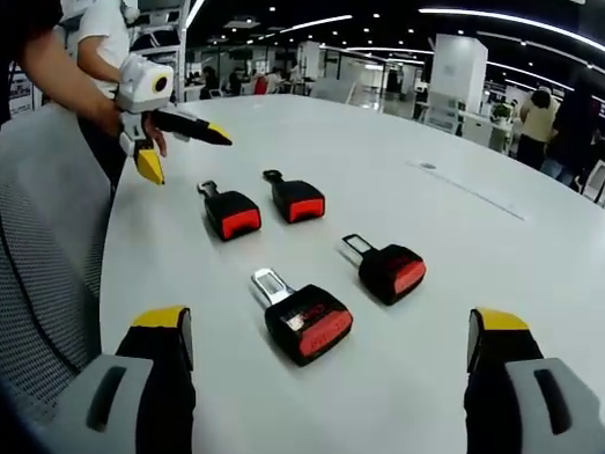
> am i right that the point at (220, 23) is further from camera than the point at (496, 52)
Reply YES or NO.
YES
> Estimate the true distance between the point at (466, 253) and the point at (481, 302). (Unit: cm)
8.9 cm
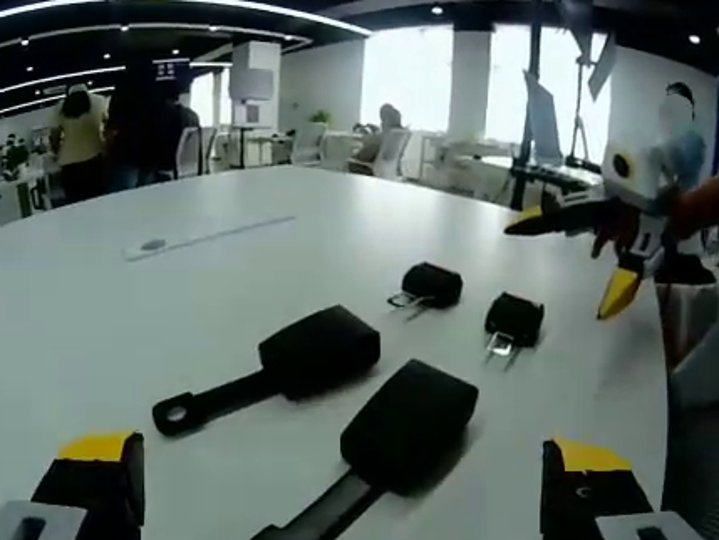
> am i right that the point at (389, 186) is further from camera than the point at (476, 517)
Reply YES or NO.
YES
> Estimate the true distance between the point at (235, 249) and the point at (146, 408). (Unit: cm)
27.7 cm
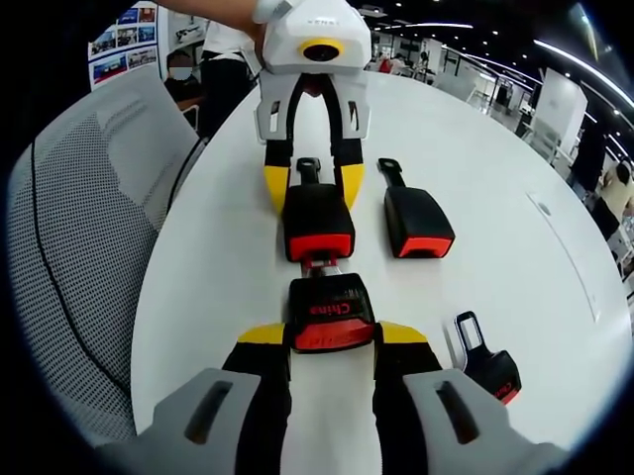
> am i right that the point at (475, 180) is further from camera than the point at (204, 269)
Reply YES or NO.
YES
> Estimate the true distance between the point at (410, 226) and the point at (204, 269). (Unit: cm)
17.1 cm
